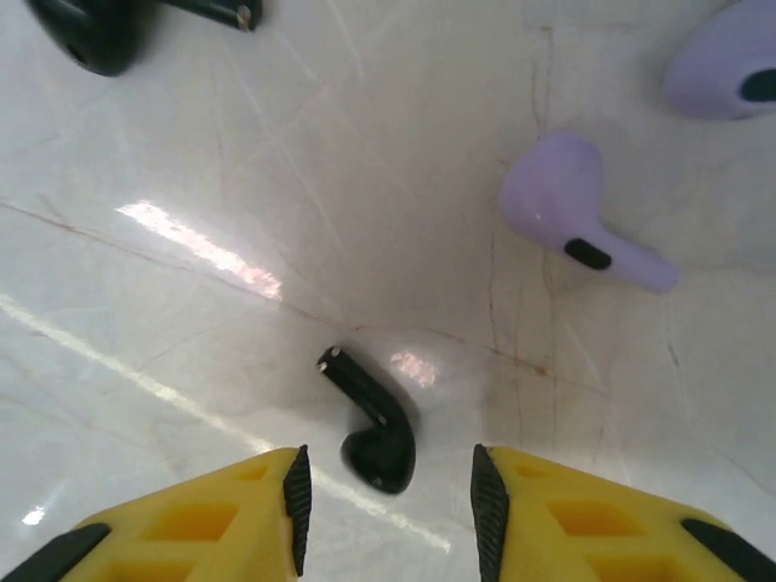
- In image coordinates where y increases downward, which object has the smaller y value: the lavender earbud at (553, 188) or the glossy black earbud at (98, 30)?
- The glossy black earbud.
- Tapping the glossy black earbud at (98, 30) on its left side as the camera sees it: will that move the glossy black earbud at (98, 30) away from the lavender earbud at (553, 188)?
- No.
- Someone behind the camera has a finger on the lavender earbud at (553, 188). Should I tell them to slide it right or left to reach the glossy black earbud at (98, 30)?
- Left.
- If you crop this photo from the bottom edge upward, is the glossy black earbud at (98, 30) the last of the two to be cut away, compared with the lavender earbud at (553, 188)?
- Yes.
